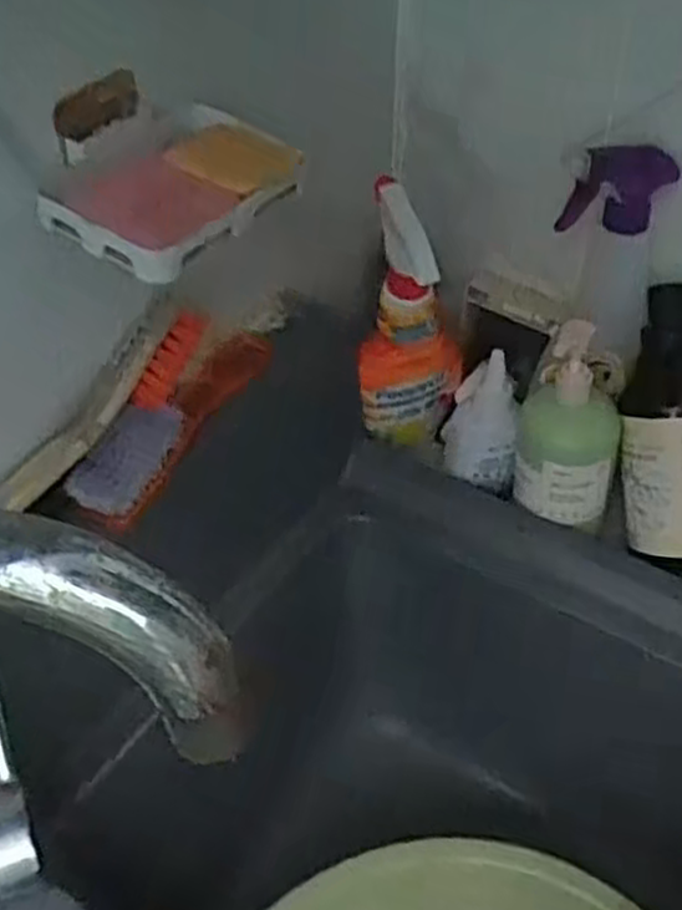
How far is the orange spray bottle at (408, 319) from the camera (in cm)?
70.4
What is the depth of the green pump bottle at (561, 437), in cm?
68.8
